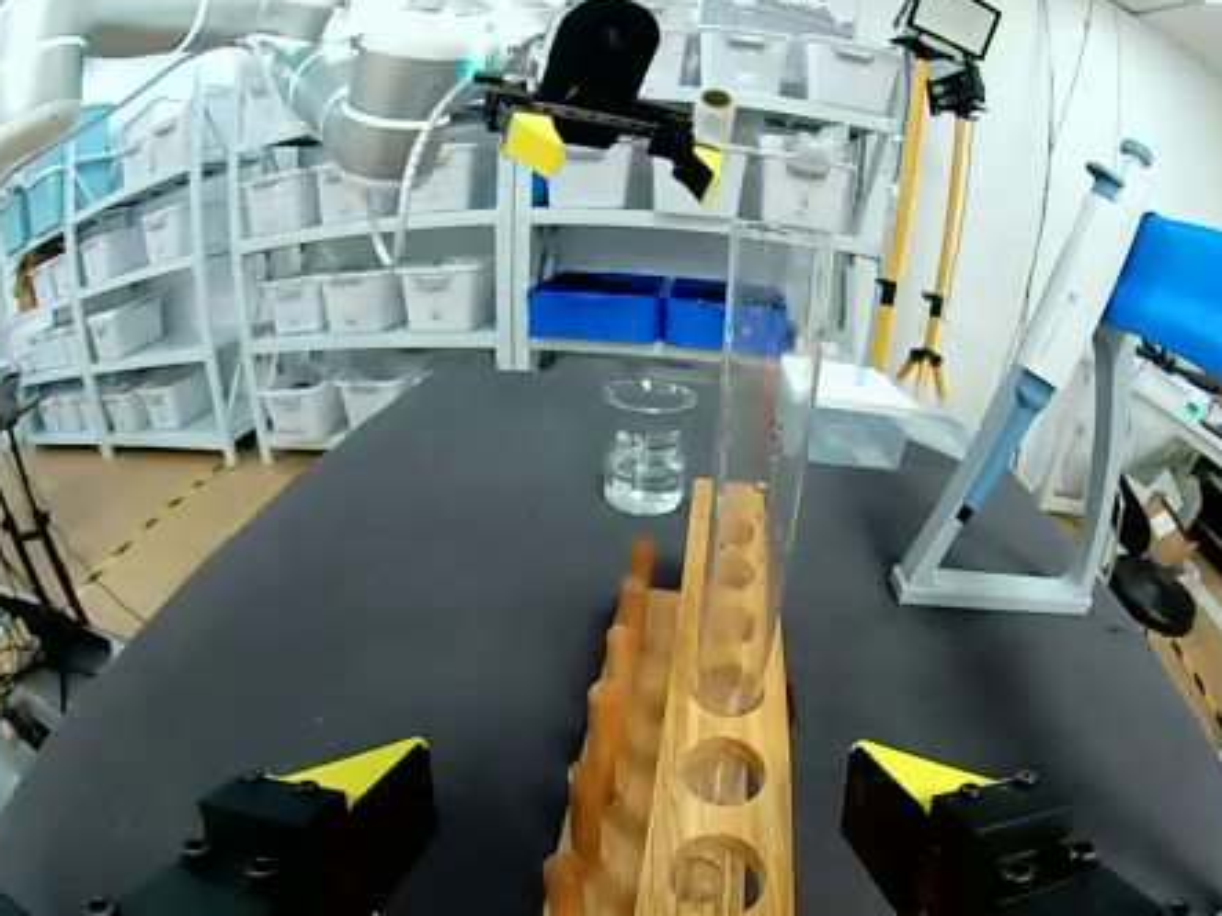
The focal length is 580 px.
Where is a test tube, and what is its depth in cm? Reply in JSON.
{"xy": [776, 321], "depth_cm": 10.5}
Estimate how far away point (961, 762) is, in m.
0.235
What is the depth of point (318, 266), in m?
2.129
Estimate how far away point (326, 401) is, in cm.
199.4
